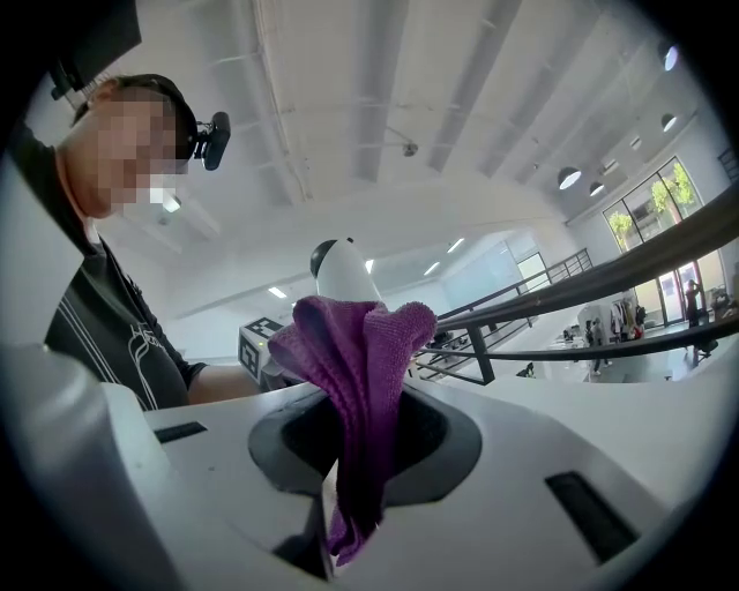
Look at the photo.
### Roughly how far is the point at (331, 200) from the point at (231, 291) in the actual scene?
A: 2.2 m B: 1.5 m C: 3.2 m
A

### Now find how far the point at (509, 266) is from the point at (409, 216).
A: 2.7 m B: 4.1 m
B

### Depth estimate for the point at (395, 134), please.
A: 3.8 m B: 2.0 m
B

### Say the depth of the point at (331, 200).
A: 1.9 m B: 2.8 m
B

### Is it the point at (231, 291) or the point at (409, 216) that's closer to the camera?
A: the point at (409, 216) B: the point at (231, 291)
B

